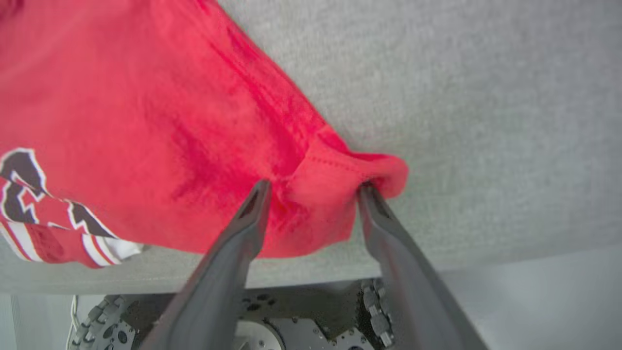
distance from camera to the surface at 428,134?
roughly 11.3 centimeters
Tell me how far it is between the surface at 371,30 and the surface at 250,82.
roughly 6.3 centimeters
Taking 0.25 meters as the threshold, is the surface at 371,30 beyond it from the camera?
no
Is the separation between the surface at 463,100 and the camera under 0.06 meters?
no
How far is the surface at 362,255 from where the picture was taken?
roughly 13.2 centimeters
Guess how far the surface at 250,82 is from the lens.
roughly 11.9 centimeters
